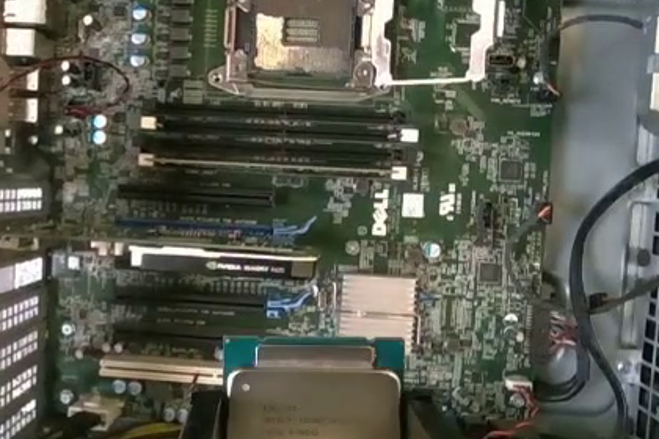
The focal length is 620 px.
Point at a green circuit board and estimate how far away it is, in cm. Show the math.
Position in the image: (269, 192)
Edges: (49, 143), (549, 143)
Apparent size = 549 − 49 = 500 px
Real size ≈ 28.7 cm
Distance = focal length × real size ÷ apparent size = 620 × 28.7 ÷ 500 = 35.6 cm
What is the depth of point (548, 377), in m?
0.360
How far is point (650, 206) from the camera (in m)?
0.358
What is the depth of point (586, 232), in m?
0.355
